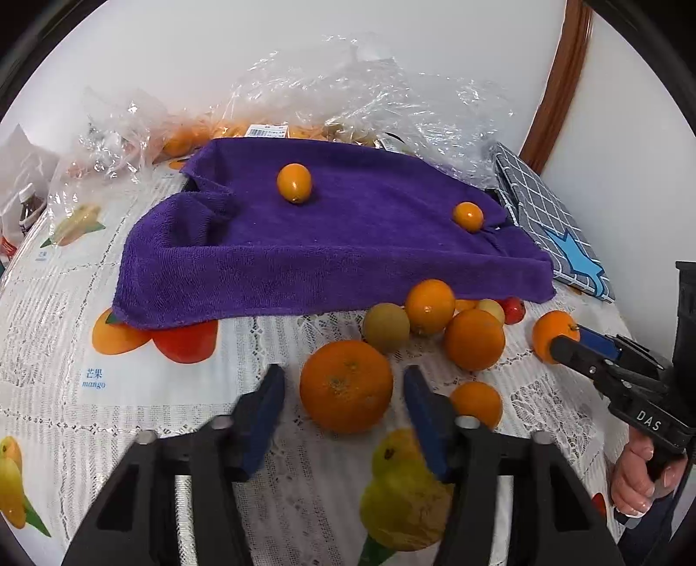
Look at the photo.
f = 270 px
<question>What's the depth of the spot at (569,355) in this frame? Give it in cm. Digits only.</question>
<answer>13.4</answer>
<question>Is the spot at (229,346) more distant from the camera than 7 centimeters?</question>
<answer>yes</answer>
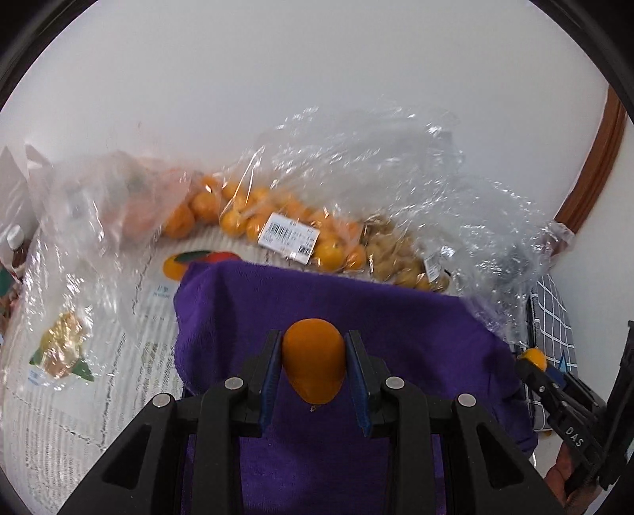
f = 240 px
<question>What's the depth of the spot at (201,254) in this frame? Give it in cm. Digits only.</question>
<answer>23.3</answer>
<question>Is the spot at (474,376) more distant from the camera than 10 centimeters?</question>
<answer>yes</answer>
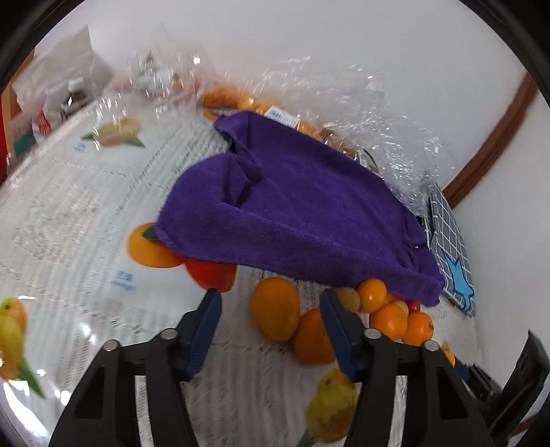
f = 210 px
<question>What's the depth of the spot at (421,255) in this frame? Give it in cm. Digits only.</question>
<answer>28.0</answer>
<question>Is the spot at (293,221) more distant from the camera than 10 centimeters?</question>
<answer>yes</answer>
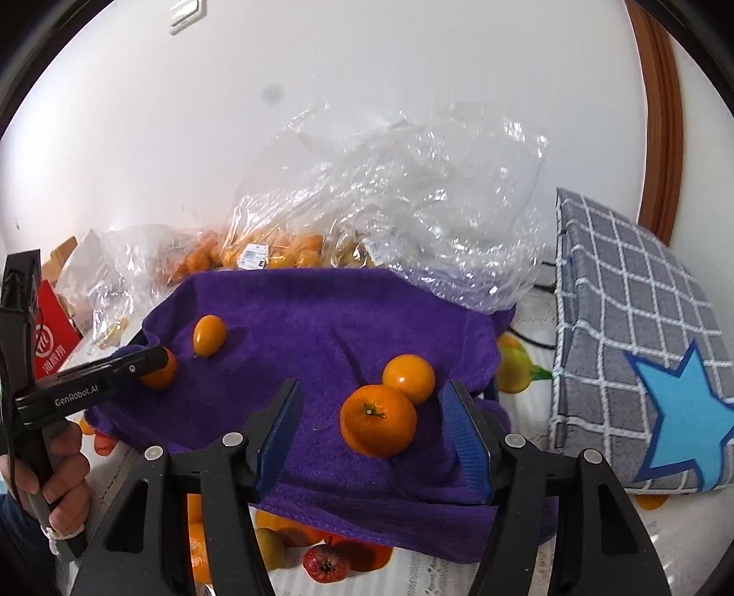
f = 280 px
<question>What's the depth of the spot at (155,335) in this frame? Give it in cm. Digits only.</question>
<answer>23.3</answer>
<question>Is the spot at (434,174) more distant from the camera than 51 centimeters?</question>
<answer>no</answer>
